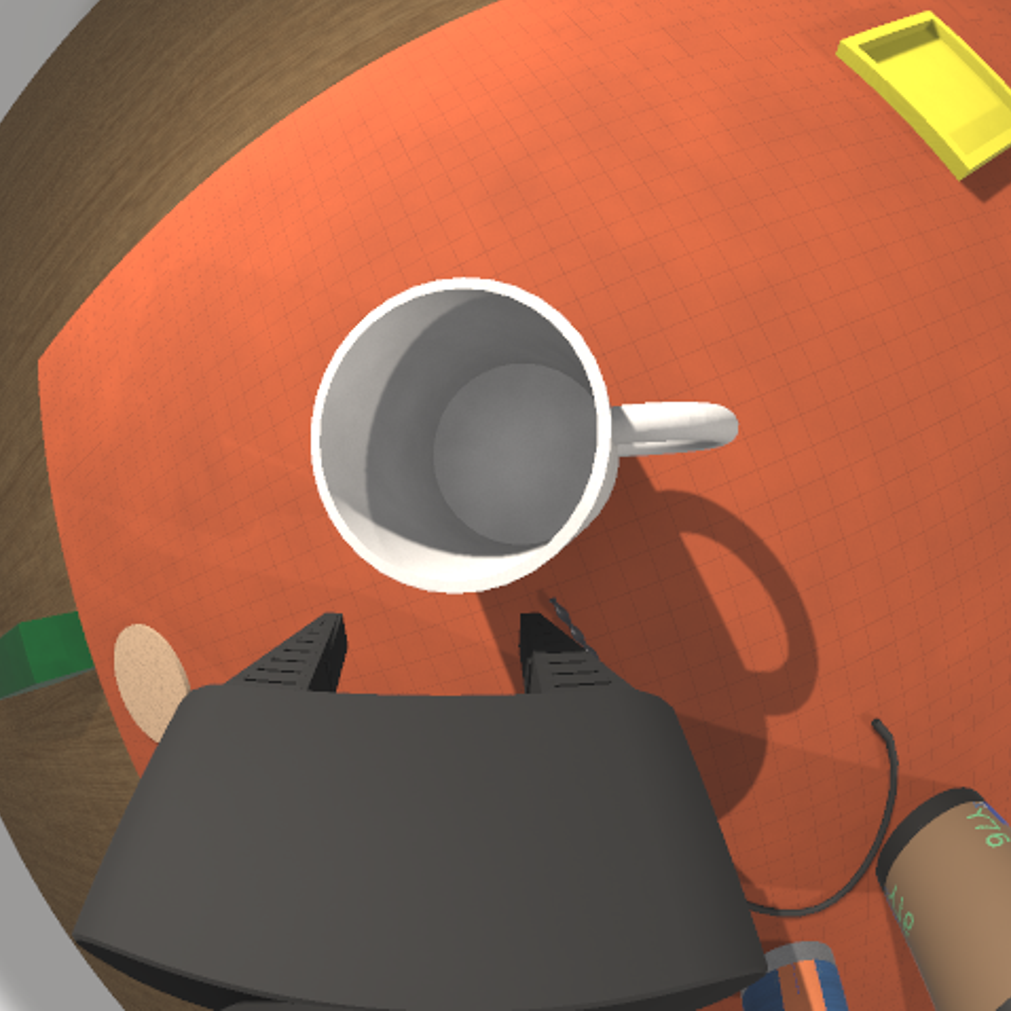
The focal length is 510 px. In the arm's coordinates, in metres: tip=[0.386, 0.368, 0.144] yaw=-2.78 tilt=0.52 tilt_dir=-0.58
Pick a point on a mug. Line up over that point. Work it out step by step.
Mug: pixel (476, 434)
Going straight down, the gripper lands at: (487, 592)
Gap right in the image: about -0.003 m
Gap up in the image: about 0.064 m
Image right, in the arm's axes = (cos(yaw), sin(yaw)) = (cos(-2.78), sin(-2.78)) = (-0.935, -0.354)
Image up, in the arm's axes = (-sin(yaw), cos(yaw)) = (0.354, -0.935)
Move = gap right * image right + gap up * image up = -0.003 * (-0.935, -0.354) + 0.064 * (0.354, -0.935) = (0.025, -0.059) m
Target = tip + move = (0.386, 0.368) + (0.025, -0.059) = (0.411, 0.309) m
Length of the move = sqrt(0.025^2 + (-0.059)^2) = 0.064 m
Lined up before moving (within 0.02 m)? 0.064 >= 0.02, so no
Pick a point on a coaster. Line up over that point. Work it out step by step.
Coaster: pixel (149, 677)
Going straight down, the gripper lands at: (487, 592)
Gap right in the image: about -0.228 m
Gap up in the image: about -0.077 m
Image right, in the arm's axes = (cos(yaw), sin(yaw)) = (cos(-2.78), sin(-2.78)) = (-0.935, -0.354)
Image up, in the arm's axes = (-sin(yaw), cos(yaw)) = (0.354, -0.935)
Move = gap right * image right + gap up * image up = -0.228 * (-0.935, -0.354) + (-0.077) * (0.354, -0.935) = (0.186, 0.153) m
Target = tip + move = (0.386, 0.368) + (0.186, 0.153) = (0.572, 0.521) m
Length of the move = sqrt(0.186^2 + 0.153^2) = 0.241 m
Lined up before moving (within 0.02 m)? 0.241 >= 0.02, so no
